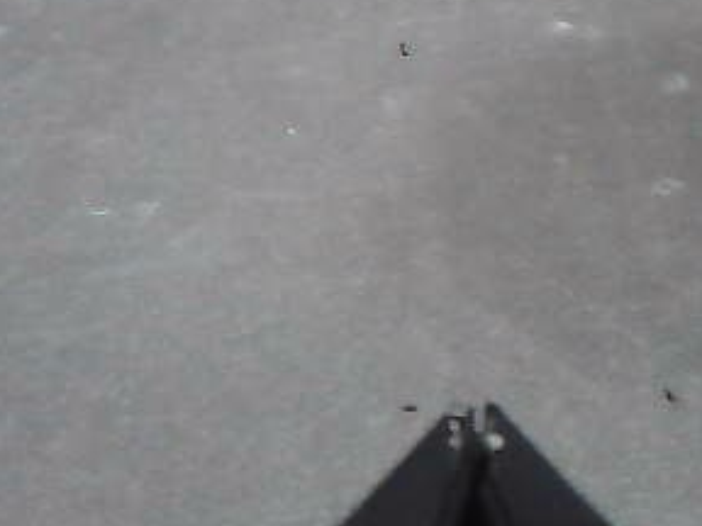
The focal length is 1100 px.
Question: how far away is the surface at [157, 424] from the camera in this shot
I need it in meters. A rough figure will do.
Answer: 0.32

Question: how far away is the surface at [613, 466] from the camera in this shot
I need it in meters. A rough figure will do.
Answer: 0.29

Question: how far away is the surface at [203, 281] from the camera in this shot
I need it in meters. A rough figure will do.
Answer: 0.38

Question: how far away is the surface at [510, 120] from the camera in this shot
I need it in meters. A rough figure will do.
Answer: 0.45

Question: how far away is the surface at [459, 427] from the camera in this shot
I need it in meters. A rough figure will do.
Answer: 0.12

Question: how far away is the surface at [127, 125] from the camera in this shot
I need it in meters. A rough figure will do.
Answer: 0.48

